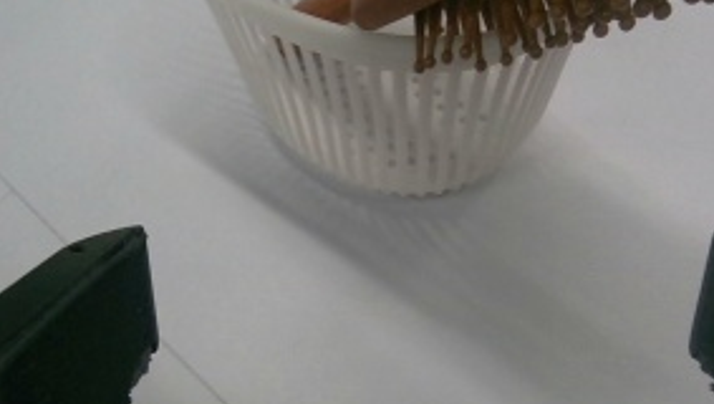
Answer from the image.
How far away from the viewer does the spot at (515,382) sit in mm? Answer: 183 mm
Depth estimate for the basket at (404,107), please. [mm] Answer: 161 mm
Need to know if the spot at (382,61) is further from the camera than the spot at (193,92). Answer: No
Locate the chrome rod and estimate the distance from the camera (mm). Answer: I don't see any chrome rod in this image.
